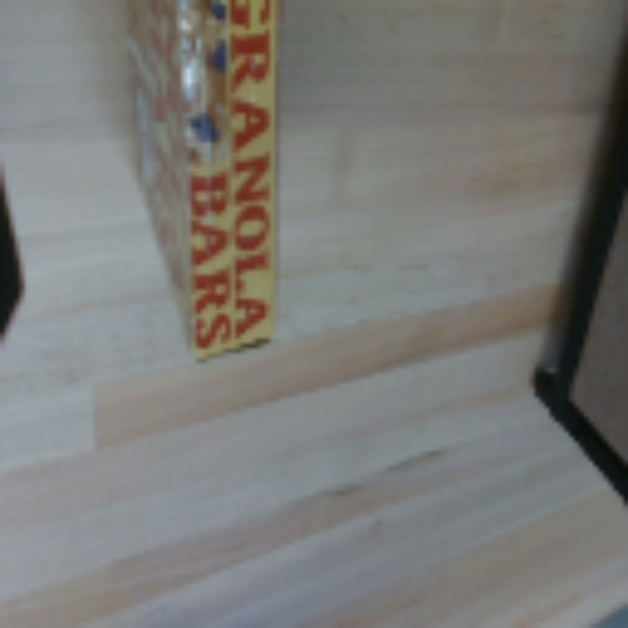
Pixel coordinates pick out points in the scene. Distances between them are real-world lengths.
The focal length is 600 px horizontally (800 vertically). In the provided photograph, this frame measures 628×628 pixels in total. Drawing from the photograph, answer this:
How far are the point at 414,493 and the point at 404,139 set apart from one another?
24.9 cm

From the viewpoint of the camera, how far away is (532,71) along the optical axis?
0.427 metres

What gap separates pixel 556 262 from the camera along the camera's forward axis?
51.4cm

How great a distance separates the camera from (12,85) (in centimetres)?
29.1

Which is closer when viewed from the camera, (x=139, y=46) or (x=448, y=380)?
(x=139, y=46)

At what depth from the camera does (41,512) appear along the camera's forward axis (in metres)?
0.381

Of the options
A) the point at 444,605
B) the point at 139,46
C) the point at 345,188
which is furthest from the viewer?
the point at 444,605

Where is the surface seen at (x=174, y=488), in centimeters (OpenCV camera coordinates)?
(-9.7, 9.1, 42.0)

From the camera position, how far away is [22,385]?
346 mm

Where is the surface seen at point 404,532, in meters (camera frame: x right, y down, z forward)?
(0.082, 0.150, 0.552)

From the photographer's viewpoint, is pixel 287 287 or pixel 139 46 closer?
pixel 139 46

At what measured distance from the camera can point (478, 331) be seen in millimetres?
500

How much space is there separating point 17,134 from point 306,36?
0.157 meters

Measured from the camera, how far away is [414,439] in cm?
51.3

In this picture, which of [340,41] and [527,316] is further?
[527,316]

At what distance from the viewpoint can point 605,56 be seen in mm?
455

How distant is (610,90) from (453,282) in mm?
163

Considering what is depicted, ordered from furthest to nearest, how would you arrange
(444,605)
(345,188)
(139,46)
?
(444,605) > (345,188) > (139,46)

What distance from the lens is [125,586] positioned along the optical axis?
1.417 ft

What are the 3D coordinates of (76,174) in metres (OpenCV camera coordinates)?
(-0.124, -0.054, 0.319)

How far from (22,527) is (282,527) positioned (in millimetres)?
188

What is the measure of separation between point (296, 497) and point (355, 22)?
0.268m

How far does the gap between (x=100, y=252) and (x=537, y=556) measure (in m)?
0.549
